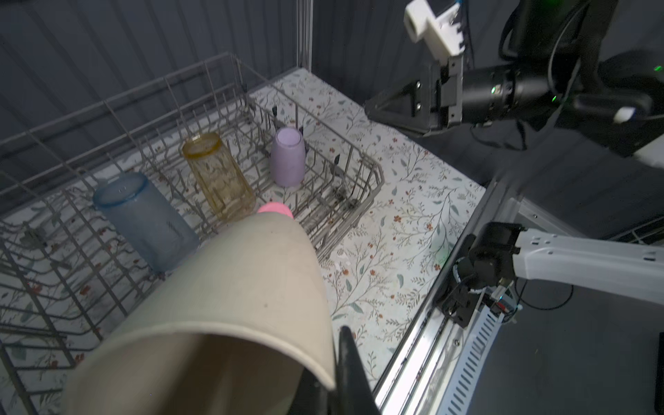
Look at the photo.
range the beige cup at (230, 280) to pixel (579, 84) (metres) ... 0.339
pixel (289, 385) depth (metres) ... 0.095
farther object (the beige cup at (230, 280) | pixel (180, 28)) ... pixel (180, 28)
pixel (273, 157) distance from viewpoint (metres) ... 0.467
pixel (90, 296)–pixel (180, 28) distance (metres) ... 0.541
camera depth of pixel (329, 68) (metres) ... 0.815
